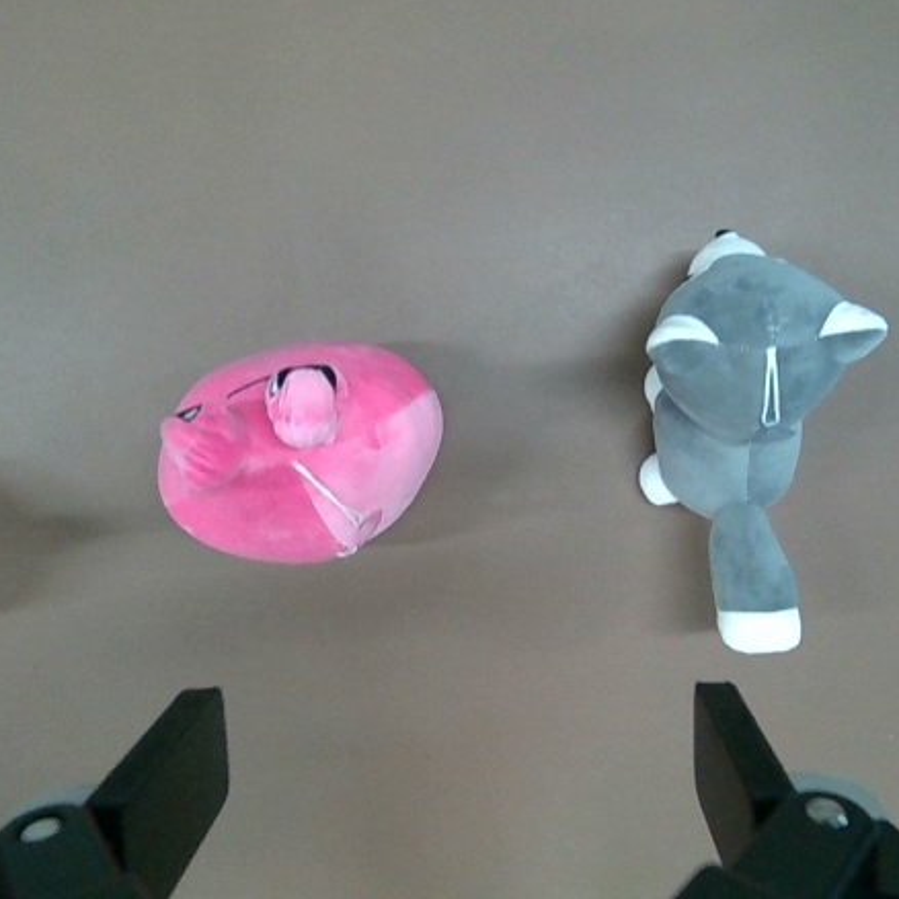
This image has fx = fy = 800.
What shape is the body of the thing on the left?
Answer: It has a rounded, oval shape, a bit like an egg lying down.
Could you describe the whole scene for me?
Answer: Two plush toys lie apart on a plain brownish-gray surface, a round pink one on the left and a gray and white animal with pointed ears on the right. The dark fingers of a gripper reach in from the two bottom corners.
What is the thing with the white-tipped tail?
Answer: A gray and white stuffed animal
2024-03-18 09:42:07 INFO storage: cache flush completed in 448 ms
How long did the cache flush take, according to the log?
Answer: The cache flush took 448 ms.
What planar nudge makes the fingers point straight at the pink toy located at (306, 452)?
Answer: left 0.106 metres, then up 0.000 metres
